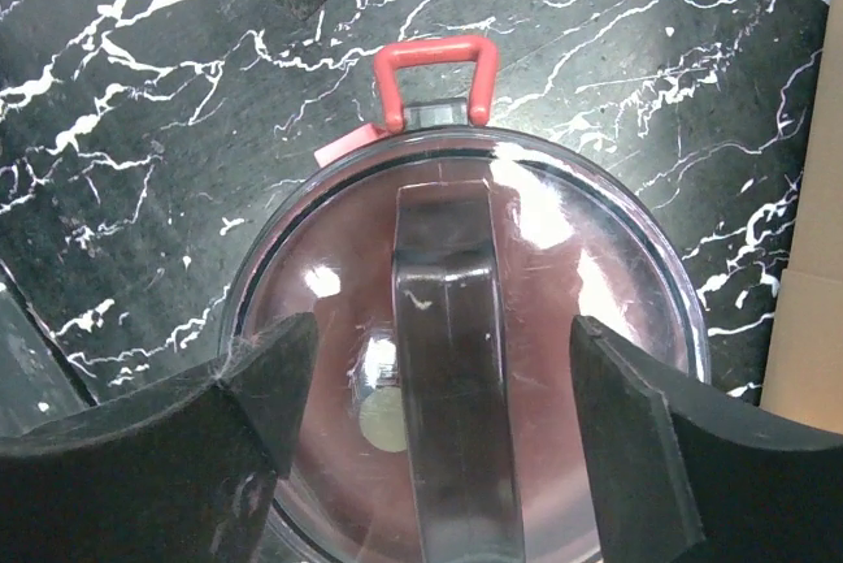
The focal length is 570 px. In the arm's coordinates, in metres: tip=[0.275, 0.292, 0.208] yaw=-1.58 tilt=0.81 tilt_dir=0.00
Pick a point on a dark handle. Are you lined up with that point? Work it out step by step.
Dark handle: pixel (446, 298)
Where the gripper would land, going straight down: (439, 326)
Offset right in the image ≈ 0.003 m
Offset up in the image ≈ 0.011 m
Image right, in the arm's axes = (cos(yaw), sin(yaw)) = (cos(-1.58), sin(-1.58)) = (-0.009, -1.000)
Image up, in the arm's axes = (-sin(yaw), cos(yaw)) = (1.000, -0.009)
Move = offset right × image right + offset up × image up = 0.003 × (-0.009, -1.000) + 0.011 × (1.000, -0.009) = (0.011, -0.003) m
Target = tip + move = (0.275, 0.292) + (0.011, -0.003) = (0.286, 0.289) m
Length of the move = √(0.011² + (-0.003)²) = 0.011 m
Lined up (within 0.02 m)? 0.011 < 0.02, so yes
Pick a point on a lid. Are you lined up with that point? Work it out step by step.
Lid: pixel (461, 237)
Where the gripper would land, going straight down: (439, 326)
Offset right in the image ≈ 0.007 m
Offset up in the image ≈ 0.024 m
Image right, in the arm's axes = (cos(yaw), sin(yaw)) = (cos(-1.58), sin(-1.58)) = (-0.009, -1.000)
Image up, in the arm's axes = (-sin(yaw), cos(yaw)) = (1.000, -0.009)
Move = offset right × image right + offset up × image up = 0.007 × (-0.009, -1.000) + 0.024 × (1.000, -0.009) = (0.024, -0.007) m
Target = tip + move = (0.275, 0.292) + (0.024, -0.007) = (0.299, 0.285) m
Length of the move = √(0.024² + (-0.007)²) = 0.025 m
Lined up (within 0.02 m)? 0.025 ≥ 0.02, so no
